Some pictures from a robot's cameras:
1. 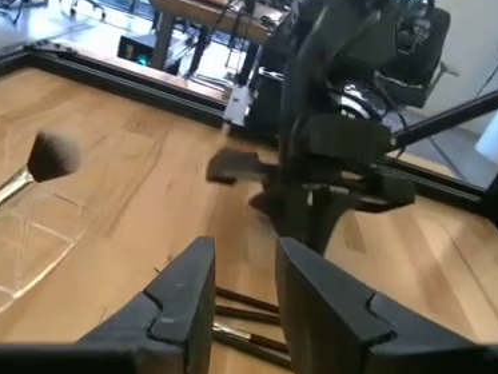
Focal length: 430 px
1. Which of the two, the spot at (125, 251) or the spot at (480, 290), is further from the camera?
the spot at (480, 290)
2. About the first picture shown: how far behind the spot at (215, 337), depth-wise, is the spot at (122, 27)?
327.2 centimetres
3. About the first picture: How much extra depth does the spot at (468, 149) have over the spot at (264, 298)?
343.4 centimetres
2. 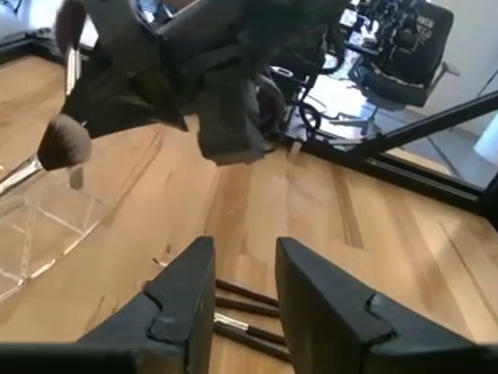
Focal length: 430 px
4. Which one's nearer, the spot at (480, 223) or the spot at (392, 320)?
the spot at (392, 320)
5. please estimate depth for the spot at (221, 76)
26.4 centimetres
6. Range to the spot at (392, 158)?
69.3 centimetres
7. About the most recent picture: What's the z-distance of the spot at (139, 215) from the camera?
37.6 centimetres
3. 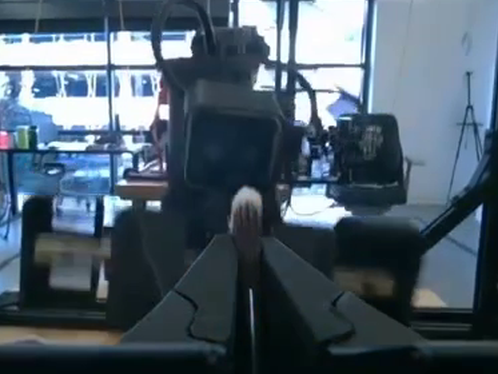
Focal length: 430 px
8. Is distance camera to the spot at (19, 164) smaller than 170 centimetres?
no
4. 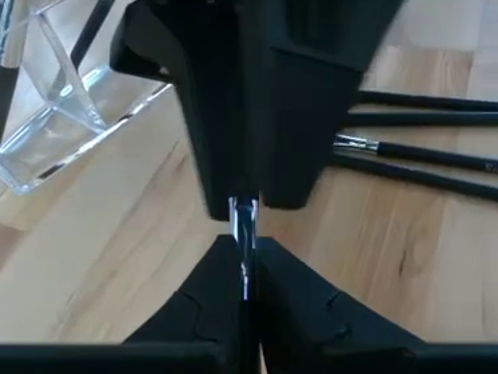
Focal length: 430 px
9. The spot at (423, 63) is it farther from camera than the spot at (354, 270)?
yes
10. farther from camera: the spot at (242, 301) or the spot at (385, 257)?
the spot at (385, 257)
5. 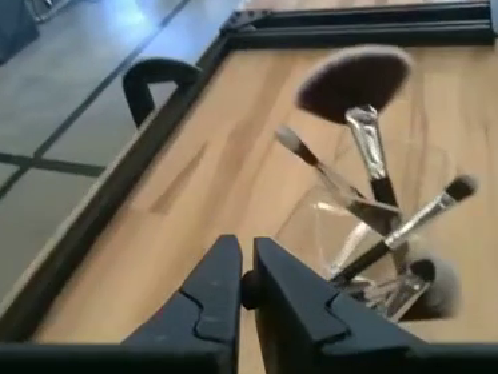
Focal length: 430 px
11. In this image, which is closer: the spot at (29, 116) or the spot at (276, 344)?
the spot at (276, 344)
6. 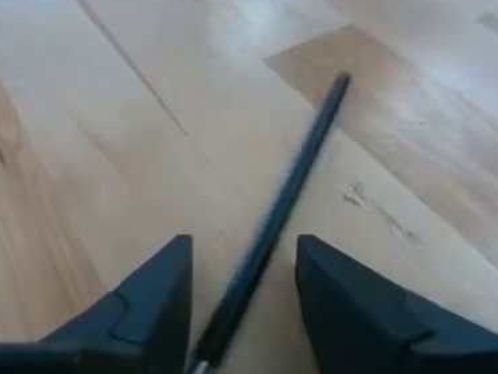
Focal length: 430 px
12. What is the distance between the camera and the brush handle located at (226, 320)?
10.5 centimetres
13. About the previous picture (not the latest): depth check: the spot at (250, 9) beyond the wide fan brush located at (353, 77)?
yes
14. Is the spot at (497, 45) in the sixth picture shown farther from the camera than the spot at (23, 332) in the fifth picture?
no
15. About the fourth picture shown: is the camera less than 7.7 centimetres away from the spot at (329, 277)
no
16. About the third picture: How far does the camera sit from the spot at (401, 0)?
415.7 centimetres
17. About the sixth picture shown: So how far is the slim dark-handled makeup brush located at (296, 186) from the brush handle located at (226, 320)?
4.5 centimetres
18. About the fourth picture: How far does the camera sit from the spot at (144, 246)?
18.9 centimetres
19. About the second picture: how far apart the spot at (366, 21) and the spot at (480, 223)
217.9 centimetres
